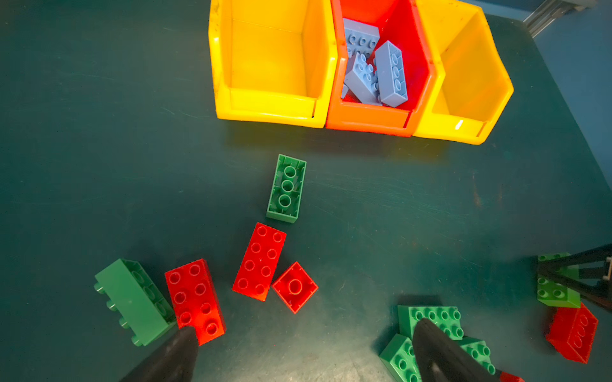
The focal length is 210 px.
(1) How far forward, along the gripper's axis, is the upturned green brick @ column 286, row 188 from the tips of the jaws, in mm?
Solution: 157
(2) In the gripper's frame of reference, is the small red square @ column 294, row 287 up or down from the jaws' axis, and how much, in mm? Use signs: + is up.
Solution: -70
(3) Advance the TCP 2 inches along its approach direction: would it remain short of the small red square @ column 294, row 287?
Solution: yes
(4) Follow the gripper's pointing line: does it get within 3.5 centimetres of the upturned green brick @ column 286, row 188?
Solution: yes
